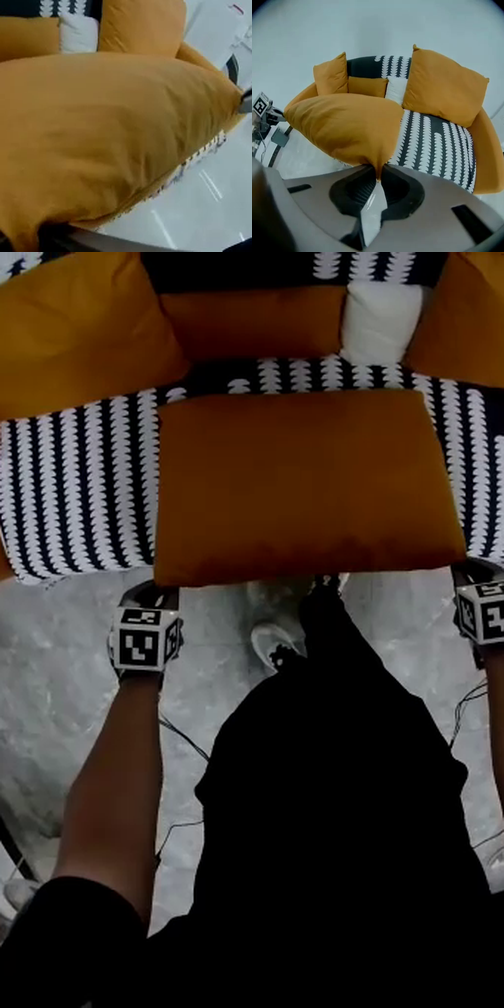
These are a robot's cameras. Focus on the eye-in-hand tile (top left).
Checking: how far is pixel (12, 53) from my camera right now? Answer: 42.2cm
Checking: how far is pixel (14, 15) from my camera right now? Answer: 43.8cm
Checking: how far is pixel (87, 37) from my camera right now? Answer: 62.8cm
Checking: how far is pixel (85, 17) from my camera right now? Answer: 63.4cm
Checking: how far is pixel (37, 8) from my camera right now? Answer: 49.1cm
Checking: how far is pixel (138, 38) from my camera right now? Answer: 69.8cm
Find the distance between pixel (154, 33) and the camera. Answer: 74.3cm
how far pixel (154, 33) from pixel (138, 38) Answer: 8.8cm
